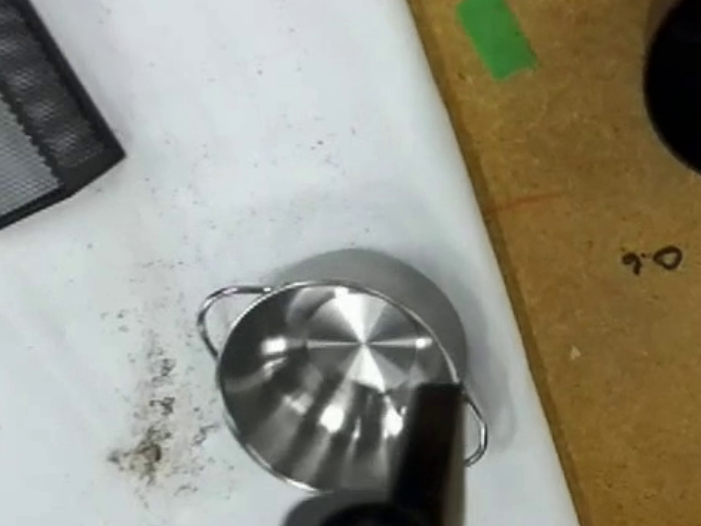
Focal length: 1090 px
1. Find the difference in distance from the camera, pixel (490, 462) versus pixel (440, 418).
[1] 35.3 inches [2] 9.5 inches [3] 18.3 inches [4] 67.8 inches
[3] 18.3 inches
2. Distance, pixel (79, 247) to pixel (593, 300)?
[1] 35.6 inches [2] 10.7 inches [3] 19.5 inches [4] 64.8 inches
[2] 10.7 inches
3. Please tell me the depth of pixel (79, 247) as seen from the camera.
[1] 48.5 inches [2] 24.2 inches
[2] 24.2 inches
4. Report the depth value at pixel (593, 300).
[1] 22.1 inches [2] 10.1 inches
[1] 22.1 inches
5. How far do you reckon pixel (440, 418) is from pixel (490, 462)?
[1] 33.0 inches [2] 18.9 inches
[2] 18.9 inches
6. Estimate the distance that separates pixel (107, 315) and pixel (104, 0).
[1] 12.3 inches [2] 6.7 inches
[2] 6.7 inches
7. Find the depth of pixel (107, 315).
[1] 47.4 inches [2] 12.9 inches [3] 24.7 inches
[3] 24.7 inches
